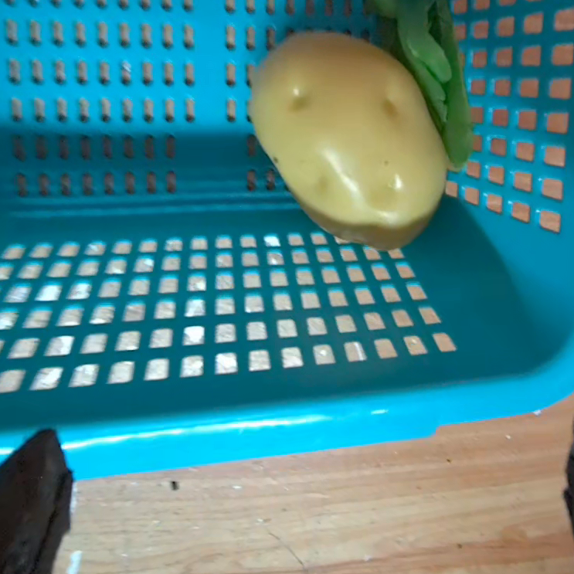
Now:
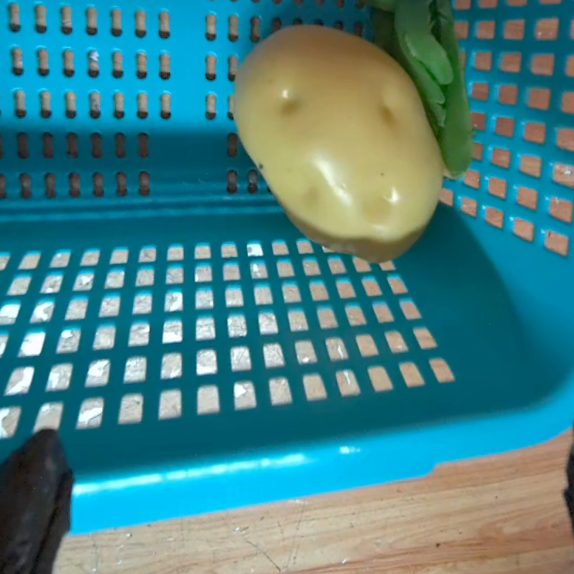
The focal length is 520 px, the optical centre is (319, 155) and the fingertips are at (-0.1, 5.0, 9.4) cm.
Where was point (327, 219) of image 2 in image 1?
[336, 206]
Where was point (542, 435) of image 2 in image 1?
[539, 401]
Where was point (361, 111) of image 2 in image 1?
[366, 105]
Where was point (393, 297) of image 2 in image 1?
[401, 281]
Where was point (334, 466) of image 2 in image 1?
[338, 422]
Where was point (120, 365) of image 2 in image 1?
[147, 335]
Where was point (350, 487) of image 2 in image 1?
[353, 444]
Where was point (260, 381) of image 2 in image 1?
[274, 349]
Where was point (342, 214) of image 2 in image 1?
[350, 201]
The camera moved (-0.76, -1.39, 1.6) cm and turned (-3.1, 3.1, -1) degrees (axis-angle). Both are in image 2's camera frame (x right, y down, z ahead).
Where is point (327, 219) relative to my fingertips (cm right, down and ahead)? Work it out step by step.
In image 1: (336, 206)
Lens distortion: small
Without the rotation = (336, 206) rotated by (3.1, -3.1, 1) degrees = (307, 178)
Shift in y = 178 − 219 = -41 px
Pixels from centre = 178 − 155 = 23 px
Depth = (focal length × move down − pixels from centre × move ahead) ÷ shift = (520 × (-1.39) − 23 × 1.6) ÷ (-41) = (-722.8 − 36.8) ÷ (-41) = -759.6 ÷ (-41) = 18.5 cm
Right of the camera ≈ 0.3 cm
Down from the camera ≈ 2.1 cm
From the fingertips = (right, down, depth) − fingertips = (0.3, 2.1, 18.5) − (-0.1, 5.0, 9.4) = (0.4, -2.9, 9.1) cm
Would the fingertips close on that exact spot? no
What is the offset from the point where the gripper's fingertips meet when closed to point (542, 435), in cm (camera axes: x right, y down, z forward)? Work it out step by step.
In image 1: (539, 401)
Lens distortion: small
Without the rotation = (539, 401) rotated by (3.1, -3.1, 1) degrees = (498, 366)
Shift in y = 366 − 435 = -69 px
Pixels from centre = 366 − 155 = 211 px
Depth = (focal length × move down − pixels from centre × move ahead) ÷ shift = (520 × (-1.39) − 211 × 1.6) ÷ (-69) = (-722.8 − 337.6) ÷ (-69) = -1060.4 ÷ (-69) = 15.4 cm
Right of the camera ≈ 6.6 cm
Down from the camera ≈ 7.8 cm
From the fingertips = (right, down, depth) − fingertips = (6.6, 7.8, 15.4) − (-0.1, 5.0, 9.4) = (6.7, 2.8, 6.0) cm
Would the fingertips close on that exact spot? no
